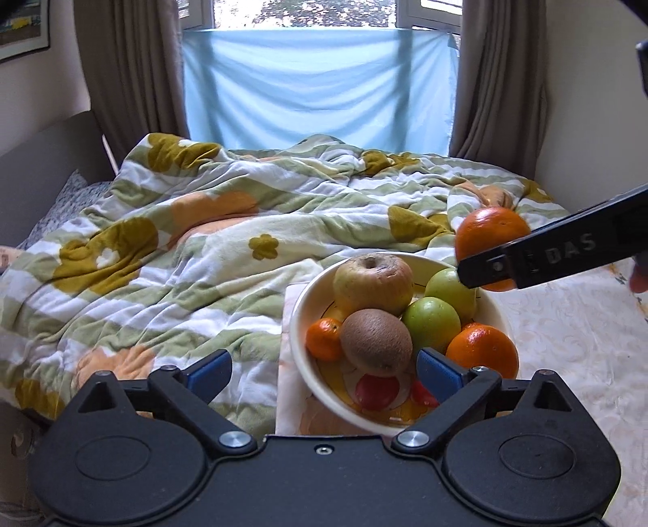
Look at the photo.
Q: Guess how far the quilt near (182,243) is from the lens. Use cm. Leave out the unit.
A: 66.9
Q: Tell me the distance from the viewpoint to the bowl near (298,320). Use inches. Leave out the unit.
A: 9.7
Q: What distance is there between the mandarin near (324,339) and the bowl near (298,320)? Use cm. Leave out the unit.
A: 2.8
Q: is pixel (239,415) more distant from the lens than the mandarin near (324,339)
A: Yes.
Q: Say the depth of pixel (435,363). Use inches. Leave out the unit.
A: 4.8
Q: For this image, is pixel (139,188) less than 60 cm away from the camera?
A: No.
